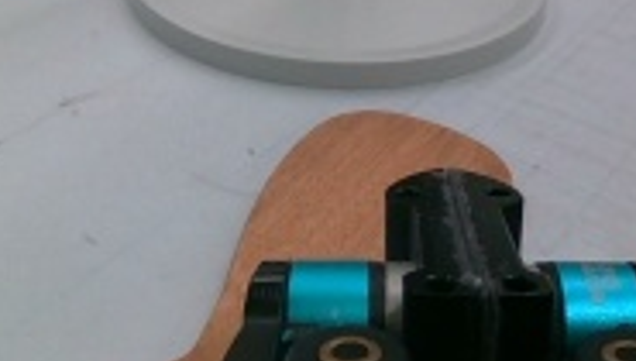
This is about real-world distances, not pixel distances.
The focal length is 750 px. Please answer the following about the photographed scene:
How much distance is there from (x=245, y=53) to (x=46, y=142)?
0.084 meters

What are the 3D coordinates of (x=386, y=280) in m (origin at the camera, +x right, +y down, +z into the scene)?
(0.007, 0.010, 0.078)

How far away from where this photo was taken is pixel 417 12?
0.337 metres

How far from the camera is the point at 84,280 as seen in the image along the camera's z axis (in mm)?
224

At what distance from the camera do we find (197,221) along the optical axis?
24.4 cm

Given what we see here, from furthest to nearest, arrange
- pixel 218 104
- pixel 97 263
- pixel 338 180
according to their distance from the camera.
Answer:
pixel 218 104, pixel 338 180, pixel 97 263

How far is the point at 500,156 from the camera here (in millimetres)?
274

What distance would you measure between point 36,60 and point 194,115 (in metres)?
0.079

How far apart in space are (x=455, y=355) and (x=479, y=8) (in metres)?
0.294

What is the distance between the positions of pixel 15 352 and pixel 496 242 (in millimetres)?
164

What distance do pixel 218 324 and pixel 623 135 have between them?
0.582 ft

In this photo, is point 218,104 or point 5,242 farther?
point 218,104

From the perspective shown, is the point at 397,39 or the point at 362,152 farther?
the point at 397,39

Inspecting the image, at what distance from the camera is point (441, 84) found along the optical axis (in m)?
0.312

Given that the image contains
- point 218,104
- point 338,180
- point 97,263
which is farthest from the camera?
point 218,104

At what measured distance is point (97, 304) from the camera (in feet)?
0.710

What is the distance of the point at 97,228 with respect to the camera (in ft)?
0.789

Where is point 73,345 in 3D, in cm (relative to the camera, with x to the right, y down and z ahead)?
(-6.5, 4.5, 20.6)

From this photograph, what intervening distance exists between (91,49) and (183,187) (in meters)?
0.104

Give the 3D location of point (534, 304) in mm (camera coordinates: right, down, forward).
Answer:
(21, 12, 70)

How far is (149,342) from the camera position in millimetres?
206

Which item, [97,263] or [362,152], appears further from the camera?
[362,152]

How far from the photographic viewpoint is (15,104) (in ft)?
0.963
